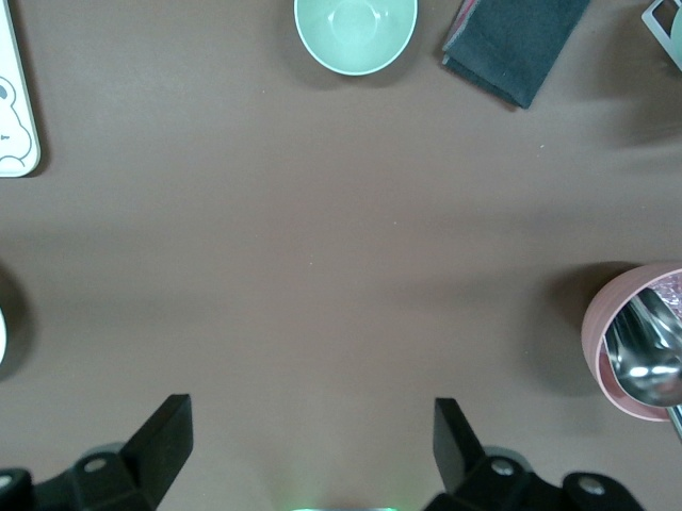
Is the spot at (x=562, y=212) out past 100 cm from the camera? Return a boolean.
false

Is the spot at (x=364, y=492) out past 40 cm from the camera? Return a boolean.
true

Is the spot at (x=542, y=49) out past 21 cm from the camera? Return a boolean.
true

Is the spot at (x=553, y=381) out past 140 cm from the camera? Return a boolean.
false

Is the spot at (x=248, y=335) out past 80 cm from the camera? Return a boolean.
false

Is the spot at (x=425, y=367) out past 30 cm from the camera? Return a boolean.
true

